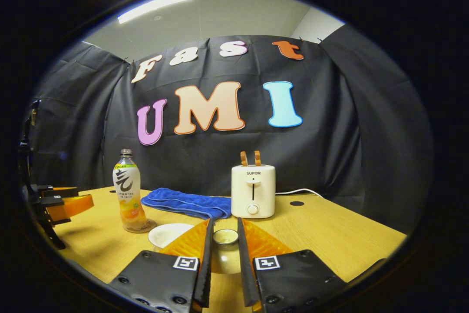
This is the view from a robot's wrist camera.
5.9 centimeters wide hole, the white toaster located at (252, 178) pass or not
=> No
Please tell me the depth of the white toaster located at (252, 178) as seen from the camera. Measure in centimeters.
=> 37.6 centimeters
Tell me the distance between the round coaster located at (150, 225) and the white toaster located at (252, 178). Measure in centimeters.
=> 32.5 centimeters
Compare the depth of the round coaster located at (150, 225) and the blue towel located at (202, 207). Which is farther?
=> The blue towel
